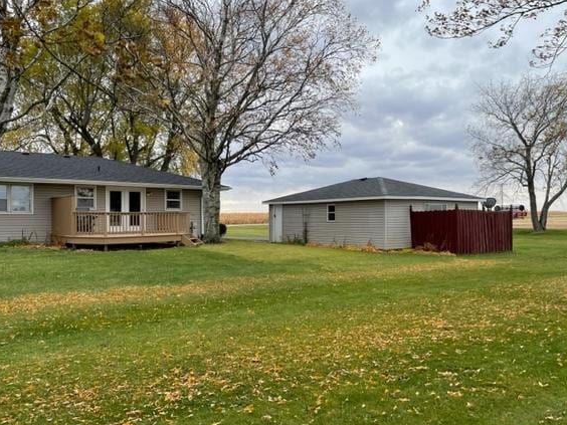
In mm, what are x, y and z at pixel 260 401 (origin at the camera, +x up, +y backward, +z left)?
(-1626, -4457, 194)

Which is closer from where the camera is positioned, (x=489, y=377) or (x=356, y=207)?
(x=489, y=377)

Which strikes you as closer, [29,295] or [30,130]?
[29,295]

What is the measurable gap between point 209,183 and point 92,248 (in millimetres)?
6126

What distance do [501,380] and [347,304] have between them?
4504 millimetres

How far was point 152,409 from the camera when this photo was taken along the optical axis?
437 cm

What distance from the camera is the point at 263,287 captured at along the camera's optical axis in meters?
11.4

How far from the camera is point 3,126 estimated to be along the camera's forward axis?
18.2 metres

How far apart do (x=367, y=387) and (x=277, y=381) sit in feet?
2.80

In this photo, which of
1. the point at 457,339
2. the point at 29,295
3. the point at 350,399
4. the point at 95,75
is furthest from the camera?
the point at 95,75

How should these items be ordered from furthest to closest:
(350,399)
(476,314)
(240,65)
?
(240,65)
(476,314)
(350,399)

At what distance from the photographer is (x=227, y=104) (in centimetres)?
2389

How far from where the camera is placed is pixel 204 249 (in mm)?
20548

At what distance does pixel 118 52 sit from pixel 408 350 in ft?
14.3

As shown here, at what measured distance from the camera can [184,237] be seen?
2265 centimetres

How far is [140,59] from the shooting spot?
13.6 ft

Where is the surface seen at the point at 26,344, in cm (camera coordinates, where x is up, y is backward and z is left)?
(-172, -679, 336)

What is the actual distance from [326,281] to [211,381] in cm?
746

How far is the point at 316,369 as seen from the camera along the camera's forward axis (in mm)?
5313

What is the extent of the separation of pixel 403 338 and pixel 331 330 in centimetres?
107

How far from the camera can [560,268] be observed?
1469cm

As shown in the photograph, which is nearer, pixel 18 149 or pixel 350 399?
pixel 350 399

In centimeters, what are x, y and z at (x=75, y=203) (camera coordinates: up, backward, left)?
(35, -1992, 799)
